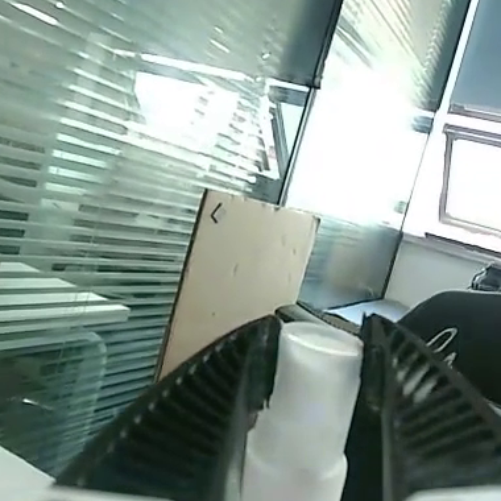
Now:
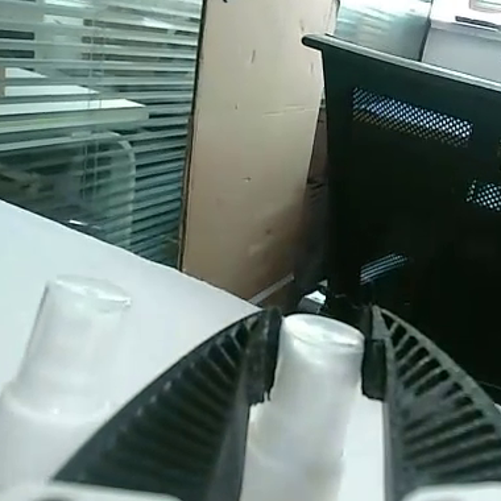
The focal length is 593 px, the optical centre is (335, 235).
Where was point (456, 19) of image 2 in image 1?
[426, 234]
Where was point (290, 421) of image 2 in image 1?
moved
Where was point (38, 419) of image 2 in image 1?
out of view
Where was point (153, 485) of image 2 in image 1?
on the gripper
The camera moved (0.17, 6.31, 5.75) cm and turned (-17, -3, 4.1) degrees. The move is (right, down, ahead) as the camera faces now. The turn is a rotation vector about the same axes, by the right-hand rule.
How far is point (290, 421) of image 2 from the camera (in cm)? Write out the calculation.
Same point in image 1: it moved, so can't triangulate
Estimated depth ≈ 13.5 cm
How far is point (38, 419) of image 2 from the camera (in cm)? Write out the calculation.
Same point in image 1: out of view, so can't triangulate
Estimated depth ≈ 12.6 cm
